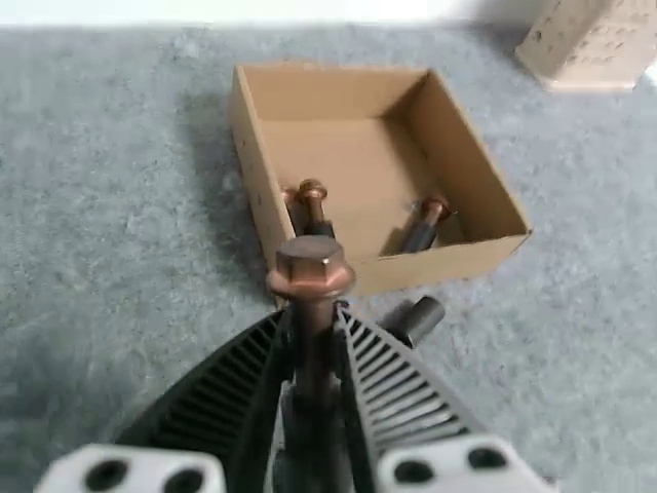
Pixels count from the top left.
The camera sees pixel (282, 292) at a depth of 11 centimeters.
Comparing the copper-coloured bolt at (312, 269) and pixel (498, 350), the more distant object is pixel (498, 350).
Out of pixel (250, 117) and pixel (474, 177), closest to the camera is pixel (250, 117).
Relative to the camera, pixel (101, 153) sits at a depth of 30 centimeters.
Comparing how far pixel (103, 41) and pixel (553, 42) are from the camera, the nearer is pixel (103, 41).
